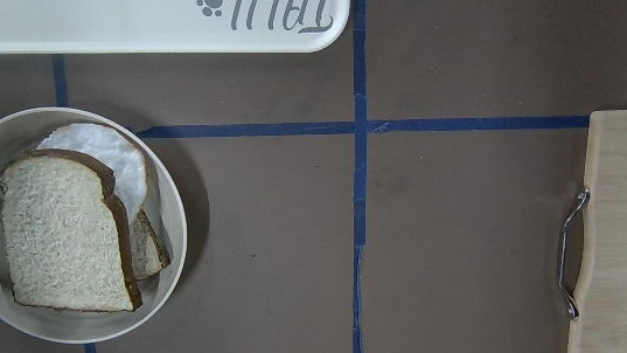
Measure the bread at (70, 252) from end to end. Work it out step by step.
Actual size ≈ 13.5 cm
Opposite edges: (56, 150), (78, 310)
Size in the image = √((78 - 56)² + (310 - 150)²) = 162 px
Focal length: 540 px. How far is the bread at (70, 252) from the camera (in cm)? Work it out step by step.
Depth = focal length · actual size / size in the image = 540 · 13.5 / 162 = 45.0 cm
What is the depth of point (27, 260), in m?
0.45
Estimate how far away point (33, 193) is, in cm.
42.6
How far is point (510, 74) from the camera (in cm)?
44.0
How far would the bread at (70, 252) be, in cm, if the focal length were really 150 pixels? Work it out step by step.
Depth = focal length · actual size / size in the image = 150 · 13.5 / 162 = 12.5 cm
